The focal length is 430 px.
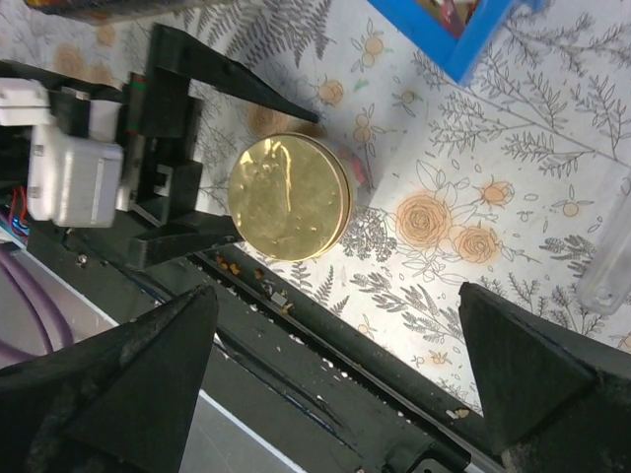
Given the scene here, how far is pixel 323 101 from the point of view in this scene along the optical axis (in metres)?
0.32

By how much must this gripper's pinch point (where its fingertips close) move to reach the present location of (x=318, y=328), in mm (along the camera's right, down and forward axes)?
(-4, 64, 241)

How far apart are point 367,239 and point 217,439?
27.7 cm

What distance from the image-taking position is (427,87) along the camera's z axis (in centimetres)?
28.8

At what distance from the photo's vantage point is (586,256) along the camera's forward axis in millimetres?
272

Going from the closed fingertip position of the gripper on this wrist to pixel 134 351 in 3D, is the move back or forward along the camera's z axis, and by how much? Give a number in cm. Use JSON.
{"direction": "back", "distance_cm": 5.5}

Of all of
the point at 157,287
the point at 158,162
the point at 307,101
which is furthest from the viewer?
the point at 157,287

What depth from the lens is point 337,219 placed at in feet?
0.87

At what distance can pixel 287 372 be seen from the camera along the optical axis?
391 mm

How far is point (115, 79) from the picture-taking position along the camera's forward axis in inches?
15.52

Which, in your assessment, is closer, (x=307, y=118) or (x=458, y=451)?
(x=307, y=118)

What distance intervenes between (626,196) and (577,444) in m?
0.24

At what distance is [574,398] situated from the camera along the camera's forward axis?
0.07 m

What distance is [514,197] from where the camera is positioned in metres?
0.28

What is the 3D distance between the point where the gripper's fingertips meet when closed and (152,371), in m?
0.07

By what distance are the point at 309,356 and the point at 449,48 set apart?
0.27m

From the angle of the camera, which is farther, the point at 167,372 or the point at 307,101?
the point at 307,101

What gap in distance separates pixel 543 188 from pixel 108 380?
27.5 cm

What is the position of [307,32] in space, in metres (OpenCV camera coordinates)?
(-0.006, -0.150, 0.314)

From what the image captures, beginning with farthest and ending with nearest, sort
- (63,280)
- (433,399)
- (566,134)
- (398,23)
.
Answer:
(63,280), (433,399), (566,134), (398,23)

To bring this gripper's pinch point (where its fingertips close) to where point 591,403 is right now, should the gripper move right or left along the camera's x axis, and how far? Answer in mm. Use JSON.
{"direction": "right", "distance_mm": 38}

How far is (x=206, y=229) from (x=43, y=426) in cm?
24.6

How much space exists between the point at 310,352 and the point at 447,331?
0.12 metres

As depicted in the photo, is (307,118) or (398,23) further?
(307,118)

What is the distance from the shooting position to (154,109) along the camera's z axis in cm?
24.8

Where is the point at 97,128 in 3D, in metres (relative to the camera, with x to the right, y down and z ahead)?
(-0.101, -0.050, 0.202)

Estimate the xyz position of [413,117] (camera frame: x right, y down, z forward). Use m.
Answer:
(0.069, -0.084, 0.297)
